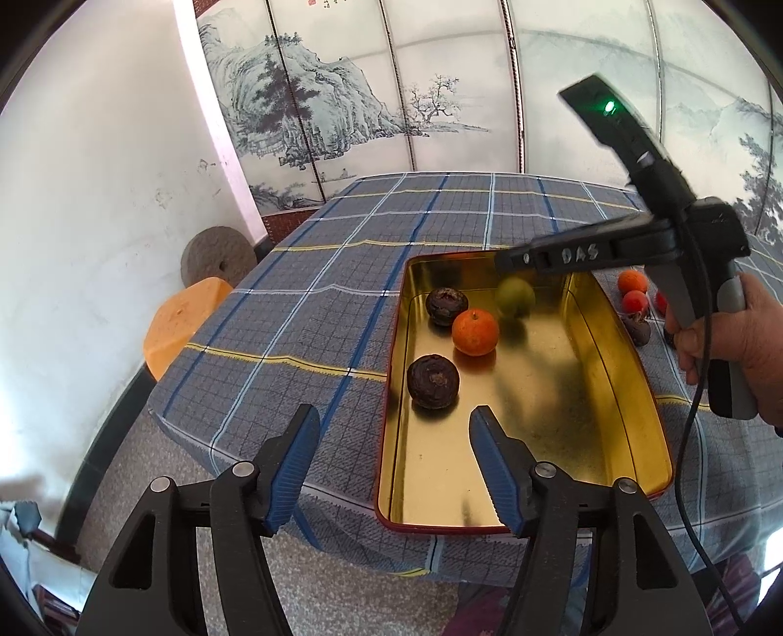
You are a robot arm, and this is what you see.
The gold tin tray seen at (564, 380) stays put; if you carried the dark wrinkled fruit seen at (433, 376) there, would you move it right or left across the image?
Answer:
right
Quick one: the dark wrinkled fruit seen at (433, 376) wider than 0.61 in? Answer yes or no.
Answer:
yes
